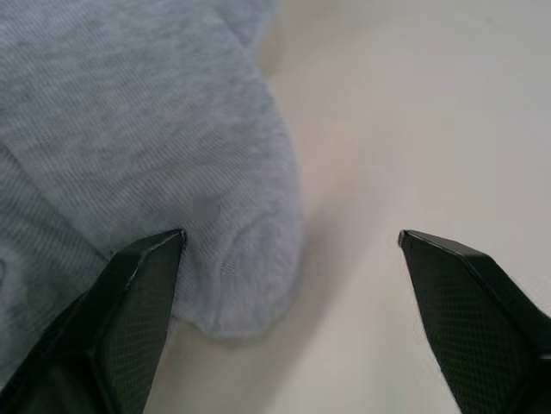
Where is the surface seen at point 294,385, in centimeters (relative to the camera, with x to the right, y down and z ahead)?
(0.6, 5.9, 10.9)

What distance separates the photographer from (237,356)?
10.7cm

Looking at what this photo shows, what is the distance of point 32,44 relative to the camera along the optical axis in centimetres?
7.8

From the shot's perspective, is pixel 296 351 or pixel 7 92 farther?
pixel 296 351

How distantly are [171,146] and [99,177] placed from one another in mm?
20

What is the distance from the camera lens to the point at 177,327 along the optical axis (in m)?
0.10

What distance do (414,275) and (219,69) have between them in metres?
0.08

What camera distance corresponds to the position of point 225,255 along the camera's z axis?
0.10 m

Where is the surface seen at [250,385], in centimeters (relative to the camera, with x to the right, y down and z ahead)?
(-0.8, 5.8, 10.7)

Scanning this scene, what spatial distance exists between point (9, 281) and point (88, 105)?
4.6 cm

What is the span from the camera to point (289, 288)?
0.10m

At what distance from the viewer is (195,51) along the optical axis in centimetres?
9.6

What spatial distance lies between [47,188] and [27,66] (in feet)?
0.10

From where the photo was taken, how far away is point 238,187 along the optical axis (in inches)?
3.82

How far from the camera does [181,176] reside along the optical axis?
94 millimetres

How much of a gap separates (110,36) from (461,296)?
0.349 feet

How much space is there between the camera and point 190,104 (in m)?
0.09

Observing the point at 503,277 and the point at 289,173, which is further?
the point at 289,173

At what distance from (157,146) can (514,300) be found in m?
0.09

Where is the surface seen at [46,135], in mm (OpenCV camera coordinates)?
(-57, -17, 82)
